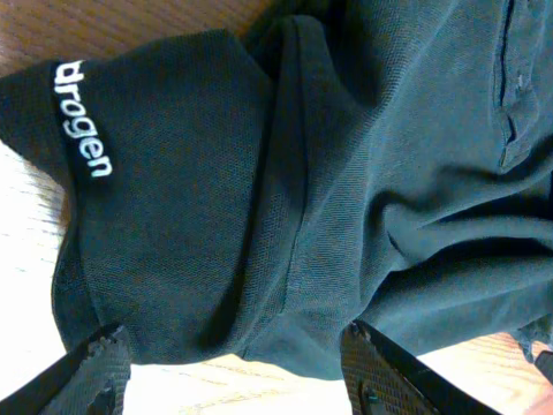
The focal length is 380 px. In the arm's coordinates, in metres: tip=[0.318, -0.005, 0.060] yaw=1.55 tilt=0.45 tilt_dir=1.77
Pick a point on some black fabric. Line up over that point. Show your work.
Black fabric: at (355, 159)
Spot straight below the gripper: (181, 263)
Offset right in the image ≈ 0.059 m
Offset up in the image ≈ 0.035 m
Image right, in the arm's axes = (cos(yaw), sin(yaw)) = (cos(1.55), sin(1.55)) = (0.021, 1.000)
Image up, in the arm's axes = (-sin(yaw), cos(yaw)) = (-1.000, 0.021)
Move = offset right × image right + offset up × image up = 0.059 × (0.021, 1.000) + 0.035 × (-1.000, 0.021) = (-0.034, 0.060) m
Goal = tip + move = (0.318, -0.005) + (-0.034, 0.060) = (0.284, 0.055) m
Distance to move = √((-0.034)² + 0.060²) = 0.069 m
Lined up before the move (within 0.02 m)? 0.069 ≥ 0.02, so no
